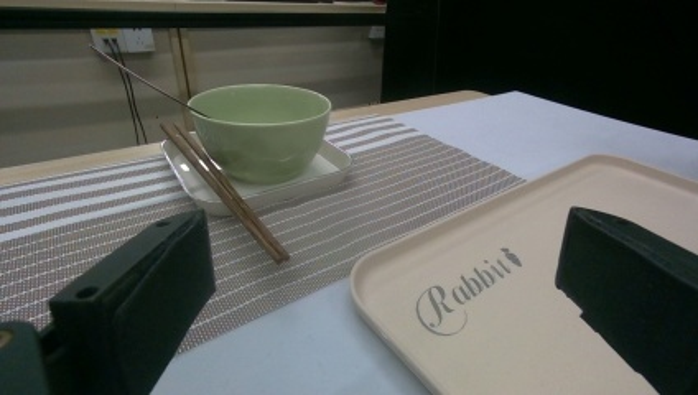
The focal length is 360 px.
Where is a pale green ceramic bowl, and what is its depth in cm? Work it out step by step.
Pixel: (260, 134)
Endpoints: (198, 134), (323, 134)
Size in the image = 323 − 198 = 125 px
Actual size ≈ 10.1 cm
Depth = focal length × actual size ÷ size in the image = 360 × 10.1 ÷ 125 = 29.1 cm
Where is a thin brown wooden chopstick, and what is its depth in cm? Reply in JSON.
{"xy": [221, 190], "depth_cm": 27.8}
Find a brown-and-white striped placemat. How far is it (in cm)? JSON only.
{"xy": [71, 214], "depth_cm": 27.1}
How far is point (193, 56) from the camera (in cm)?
133.2
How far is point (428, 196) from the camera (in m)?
0.326
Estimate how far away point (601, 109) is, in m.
1.101
